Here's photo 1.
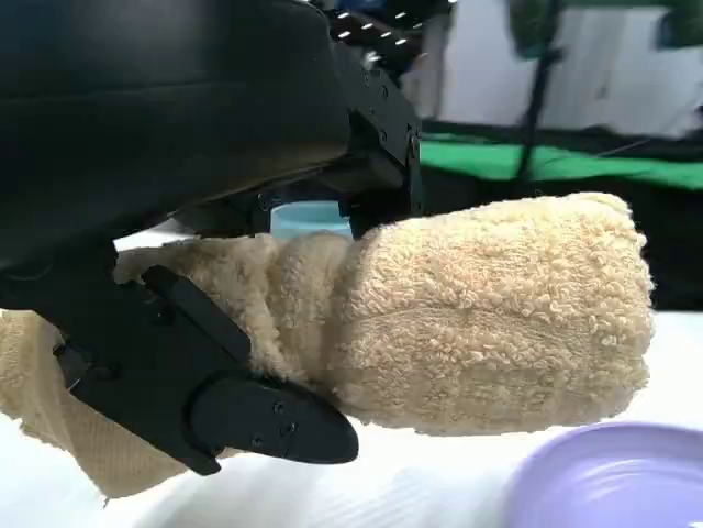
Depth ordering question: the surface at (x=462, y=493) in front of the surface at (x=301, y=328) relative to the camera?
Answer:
no
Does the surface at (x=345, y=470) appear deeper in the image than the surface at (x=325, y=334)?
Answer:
yes
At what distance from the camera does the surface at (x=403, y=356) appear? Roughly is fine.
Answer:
~94 millimetres
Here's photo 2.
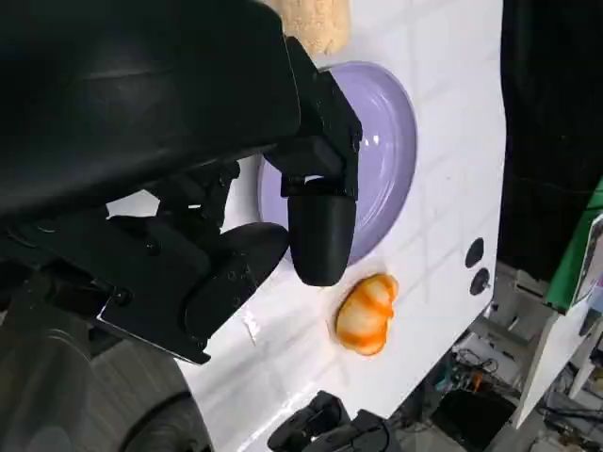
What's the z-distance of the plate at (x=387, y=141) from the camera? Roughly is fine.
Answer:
~395 millimetres
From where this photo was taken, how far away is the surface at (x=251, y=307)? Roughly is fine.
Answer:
~354 millimetres
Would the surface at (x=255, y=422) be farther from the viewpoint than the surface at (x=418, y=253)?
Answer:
no
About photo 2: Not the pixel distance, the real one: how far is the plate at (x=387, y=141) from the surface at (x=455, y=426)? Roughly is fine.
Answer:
~2213 millimetres
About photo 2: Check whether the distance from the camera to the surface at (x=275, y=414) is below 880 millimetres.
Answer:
yes
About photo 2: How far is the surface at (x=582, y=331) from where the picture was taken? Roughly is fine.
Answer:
~1287 millimetres
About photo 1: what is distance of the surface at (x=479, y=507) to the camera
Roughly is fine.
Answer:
~212 millimetres
